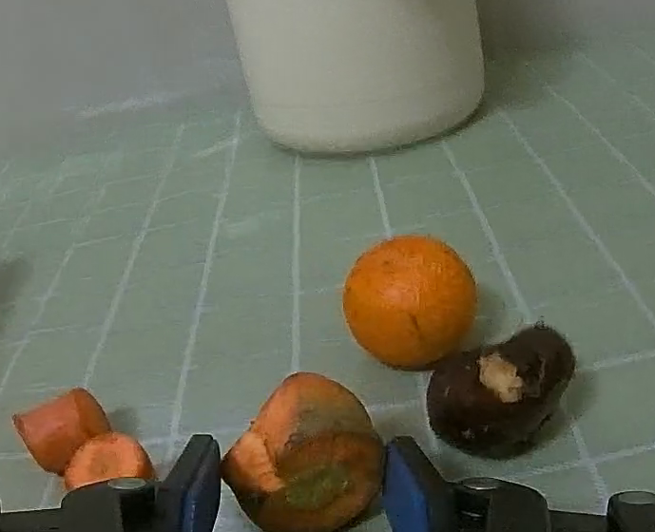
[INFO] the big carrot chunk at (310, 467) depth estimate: 12.9 cm.
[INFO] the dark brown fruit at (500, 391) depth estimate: 15.5 cm.
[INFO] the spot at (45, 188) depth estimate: 41.0 cm.
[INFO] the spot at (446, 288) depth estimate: 19.2 cm.
